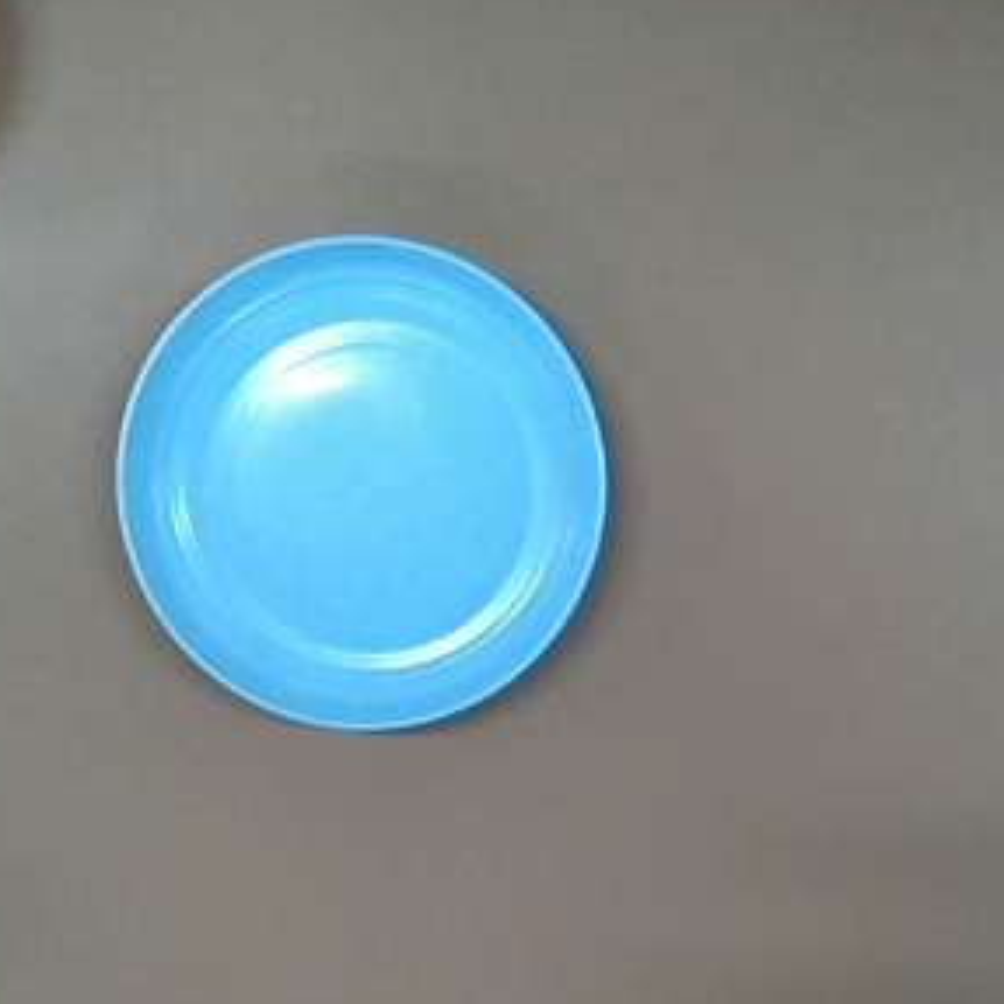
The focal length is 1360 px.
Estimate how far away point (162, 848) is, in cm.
59.6
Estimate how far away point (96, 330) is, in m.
0.562
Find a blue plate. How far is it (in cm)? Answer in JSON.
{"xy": [362, 477], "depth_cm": 56.2}
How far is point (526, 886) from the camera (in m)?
0.595
